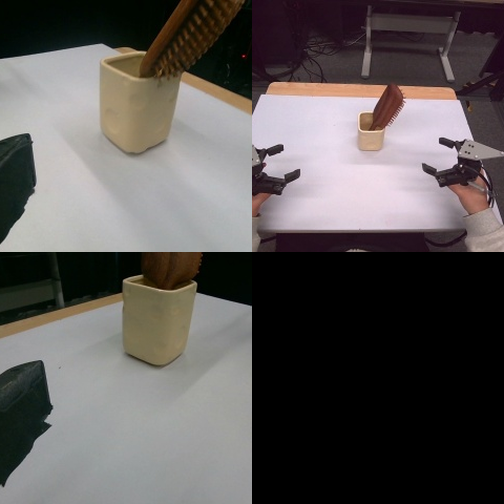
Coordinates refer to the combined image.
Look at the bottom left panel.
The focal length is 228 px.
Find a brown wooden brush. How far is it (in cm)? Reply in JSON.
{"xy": [171, 267], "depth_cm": 28.6}
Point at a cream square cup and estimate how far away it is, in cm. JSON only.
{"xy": [158, 319], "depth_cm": 28.5}
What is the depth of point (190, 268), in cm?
29.9
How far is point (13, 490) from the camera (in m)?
0.173
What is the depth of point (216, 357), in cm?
36.6
